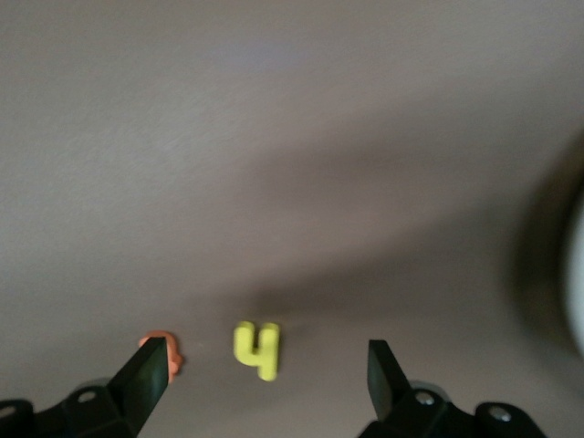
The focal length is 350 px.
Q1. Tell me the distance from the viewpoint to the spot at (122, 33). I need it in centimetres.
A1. around 17.6cm

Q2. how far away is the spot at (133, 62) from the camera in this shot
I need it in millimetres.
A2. around 178mm

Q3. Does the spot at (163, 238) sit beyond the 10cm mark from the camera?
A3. yes

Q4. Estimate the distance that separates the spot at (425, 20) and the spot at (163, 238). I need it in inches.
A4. around 6.9in

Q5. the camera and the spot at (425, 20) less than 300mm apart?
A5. yes

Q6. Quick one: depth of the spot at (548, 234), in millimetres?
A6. around 189mm

